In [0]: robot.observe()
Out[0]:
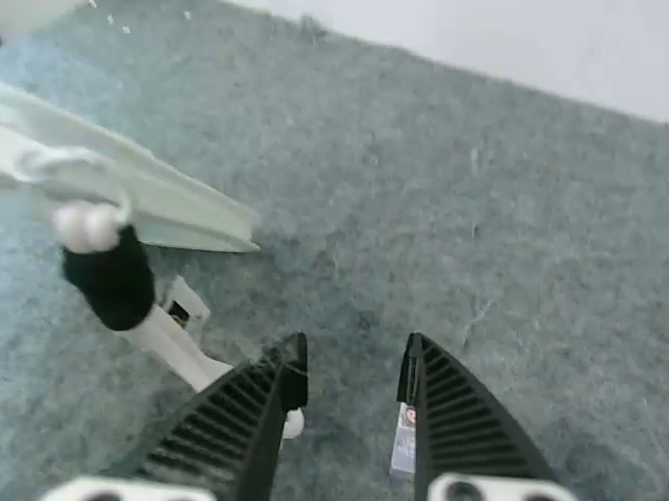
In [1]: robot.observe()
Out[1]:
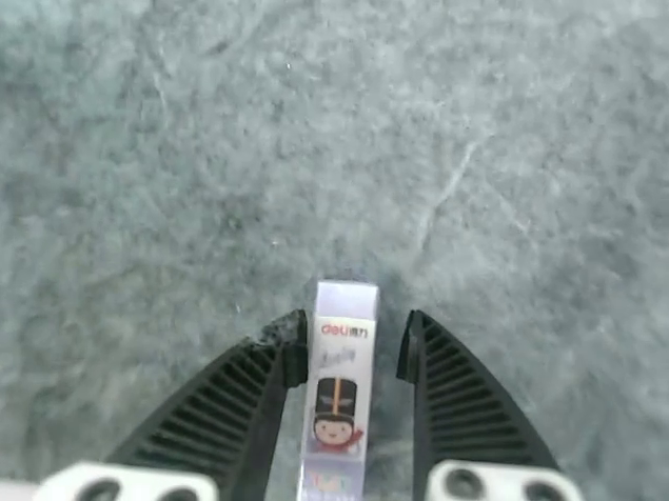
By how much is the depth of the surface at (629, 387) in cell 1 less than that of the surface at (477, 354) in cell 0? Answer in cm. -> 12.2cm
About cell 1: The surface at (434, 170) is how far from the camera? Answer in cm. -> 16.1cm
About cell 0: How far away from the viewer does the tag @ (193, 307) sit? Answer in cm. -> 28.5cm
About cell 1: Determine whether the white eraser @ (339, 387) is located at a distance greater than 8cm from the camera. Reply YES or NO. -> YES
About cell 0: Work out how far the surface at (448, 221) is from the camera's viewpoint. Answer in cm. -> 33.0cm
